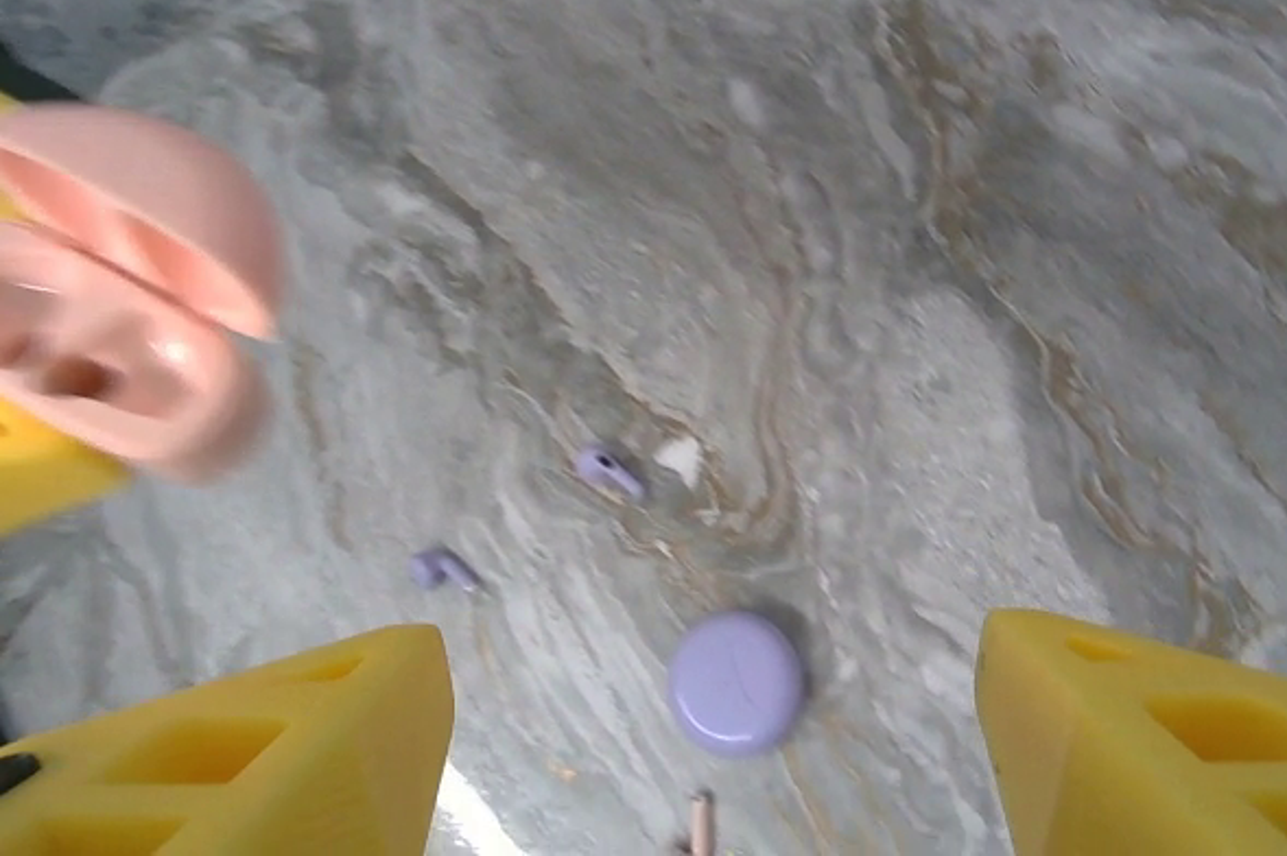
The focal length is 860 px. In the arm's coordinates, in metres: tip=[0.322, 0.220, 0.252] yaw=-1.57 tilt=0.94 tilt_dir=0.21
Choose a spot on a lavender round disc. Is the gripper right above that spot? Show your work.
Lavender round disc: at (735, 669)
Where the gripper would land: (895, 715)
Offset right in the image ≈ -0.052 m
Offset up in the image ≈ 0.015 m
Image right, in the arm's axes = (cos(yaw), sin(yaw)) = (cos(-1.57), sin(-1.57)) = (0.001, -1.000)
Image up, in the arm's axes = (-sin(yaw), cos(yaw)) = (1.000, 0.001)
Move = offset right × image right + offset up × image up = -0.052 × (0.001, -1.000) + 0.015 × (1.000, 0.001) = (0.015, 0.052) m
Goal = tip + move = (0.322, 0.220) + (0.015, 0.052) = (0.337, 0.272) m
Distance to move = √(0.015² + 0.052²) = 0.054 m
Lined up (within 0.02 m)? 0.054 ≥ 0.02, so no
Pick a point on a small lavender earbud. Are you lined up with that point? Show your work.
Small lavender earbud: at (599, 468)
Where the gripper would land: (895, 715)
Offset right in the image ≈ -0.111 m
Offset up in the image ≈ 0.095 m
Image right, in the arm's axes = (cos(yaw), sin(yaw)) = (cos(-1.57), sin(-1.57)) = (0.001, -1.000)
Image up, in the arm's axes = (-sin(yaw), cos(yaw)) = (1.000, 0.001)
Move = offset right × image right + offset up × image up = -0.111 × (0.001, -1.000) + 0.095 × (1.000, 0.001) = (0.095, 0.111) m
Goal = tip + move = (0.322, 0.220) + (0.095, 0.111) = (0.417, 0.331) m
Distance to move = √(0.095² + 0.111²) = 0.146 m
Lined up (within 0.02 m)? 0.146 ≥ 0.02, so no
